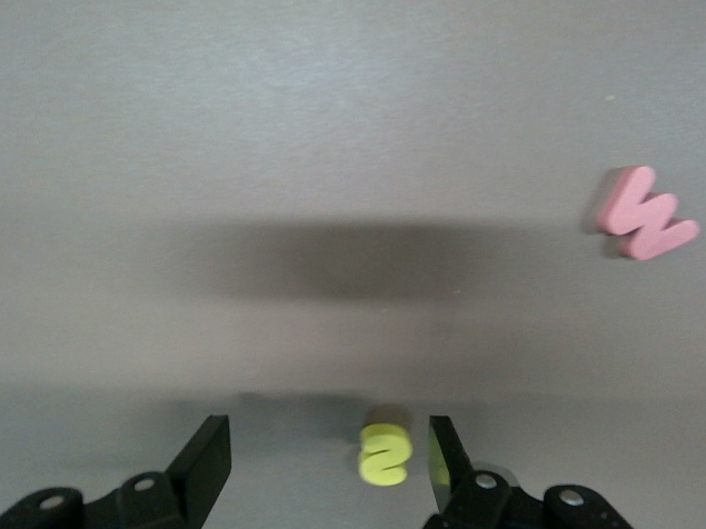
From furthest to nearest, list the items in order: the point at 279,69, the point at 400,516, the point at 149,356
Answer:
the point at 400,516
the point at 149,356
the point at 279,69

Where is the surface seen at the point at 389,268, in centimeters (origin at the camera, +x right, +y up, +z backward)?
(1.4, -0.2, -16.3)

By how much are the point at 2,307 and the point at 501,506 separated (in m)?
0.184

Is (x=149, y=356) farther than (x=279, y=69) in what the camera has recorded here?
Yes

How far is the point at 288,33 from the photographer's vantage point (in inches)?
5.66

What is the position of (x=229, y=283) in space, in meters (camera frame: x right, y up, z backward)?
(-0.047, -0.007, -0.163)

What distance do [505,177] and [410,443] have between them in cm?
11.5

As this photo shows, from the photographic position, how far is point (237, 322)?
0.546 feet

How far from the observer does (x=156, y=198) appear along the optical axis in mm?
155

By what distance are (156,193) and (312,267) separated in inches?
2.44

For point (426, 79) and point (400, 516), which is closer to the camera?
point (426, 79)

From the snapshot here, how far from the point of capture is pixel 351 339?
16.9 cm

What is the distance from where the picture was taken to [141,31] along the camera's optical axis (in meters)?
0.142

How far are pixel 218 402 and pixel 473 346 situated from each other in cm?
10.5

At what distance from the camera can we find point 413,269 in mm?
163

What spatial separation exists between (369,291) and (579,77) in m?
0.106

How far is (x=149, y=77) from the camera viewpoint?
0.478ft

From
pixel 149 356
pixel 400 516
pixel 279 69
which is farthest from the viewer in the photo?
pixel 400 516

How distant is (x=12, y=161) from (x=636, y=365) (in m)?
0.250

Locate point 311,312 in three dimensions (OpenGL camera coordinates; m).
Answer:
(-0.016, -0.019, -0.166)

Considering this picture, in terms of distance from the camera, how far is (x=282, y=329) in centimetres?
16.7

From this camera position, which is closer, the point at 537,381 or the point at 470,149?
the point at 470,149

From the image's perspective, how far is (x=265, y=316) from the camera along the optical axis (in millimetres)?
166
